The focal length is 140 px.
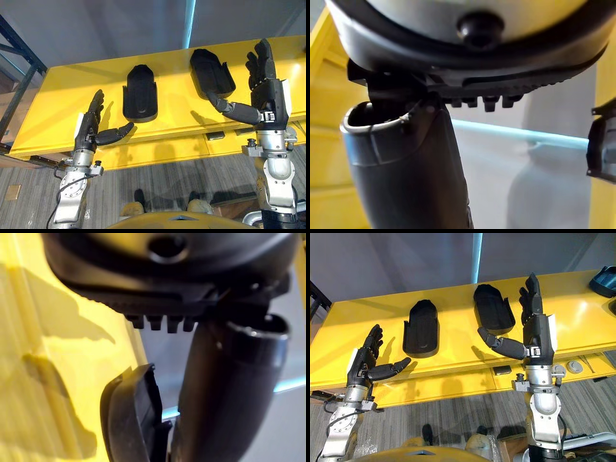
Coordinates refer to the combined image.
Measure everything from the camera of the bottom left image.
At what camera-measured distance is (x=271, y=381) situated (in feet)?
0.16

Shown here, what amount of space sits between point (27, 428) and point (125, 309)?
9.9 centimetres

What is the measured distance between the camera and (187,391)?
0.07 meters

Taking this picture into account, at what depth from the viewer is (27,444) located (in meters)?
0.09

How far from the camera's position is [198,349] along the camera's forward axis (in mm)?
61

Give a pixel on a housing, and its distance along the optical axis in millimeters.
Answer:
(131, 416), 153 millimeters

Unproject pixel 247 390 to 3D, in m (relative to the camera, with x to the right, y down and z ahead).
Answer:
(0.031, 0.012, 0.051)

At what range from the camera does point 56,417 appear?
0.360 ft

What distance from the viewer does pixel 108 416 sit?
16.8 centimetres

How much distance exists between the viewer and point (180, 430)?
0.08 metres

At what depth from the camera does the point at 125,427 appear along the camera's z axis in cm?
14.8

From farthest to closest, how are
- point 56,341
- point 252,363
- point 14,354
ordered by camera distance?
point 56,341 → point 14,354 → point 252,363

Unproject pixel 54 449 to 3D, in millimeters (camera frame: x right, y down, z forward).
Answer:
(-76, 66, 102)

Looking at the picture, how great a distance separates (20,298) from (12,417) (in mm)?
82

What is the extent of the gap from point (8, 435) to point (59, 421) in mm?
32

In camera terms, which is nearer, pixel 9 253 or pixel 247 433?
pixel 247 433

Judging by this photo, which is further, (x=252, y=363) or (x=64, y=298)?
(x=64, y=298)

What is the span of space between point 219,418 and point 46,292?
0.17 meters
